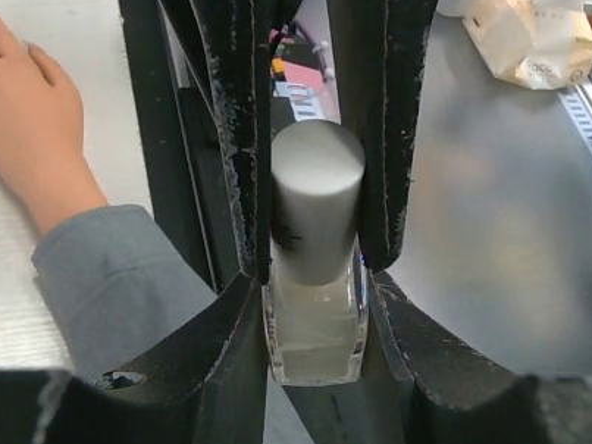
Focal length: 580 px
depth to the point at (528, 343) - 48 cm
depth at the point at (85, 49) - 48 cm
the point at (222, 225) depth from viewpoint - 43 cm
